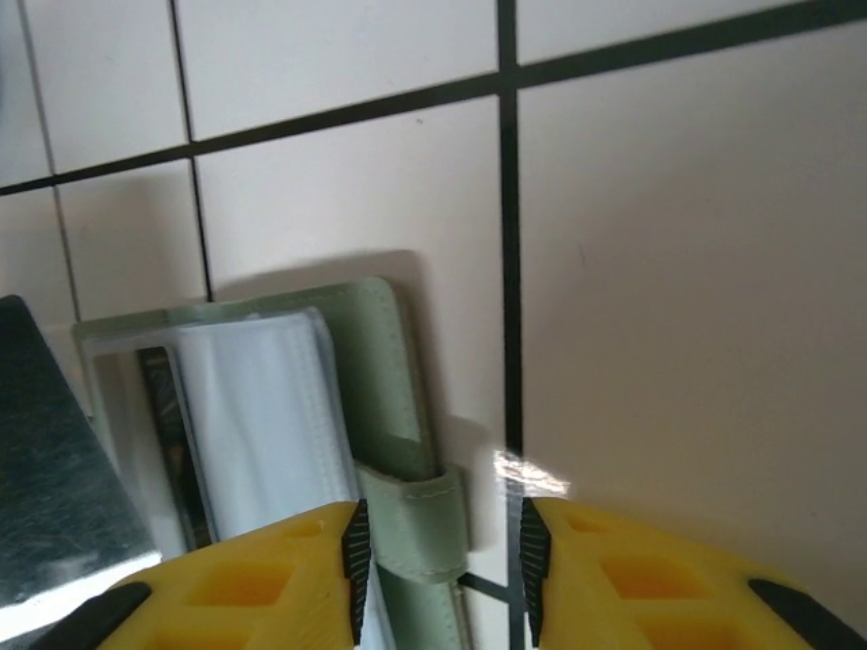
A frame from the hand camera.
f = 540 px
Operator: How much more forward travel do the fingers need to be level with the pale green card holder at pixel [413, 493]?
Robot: 13 millimetres
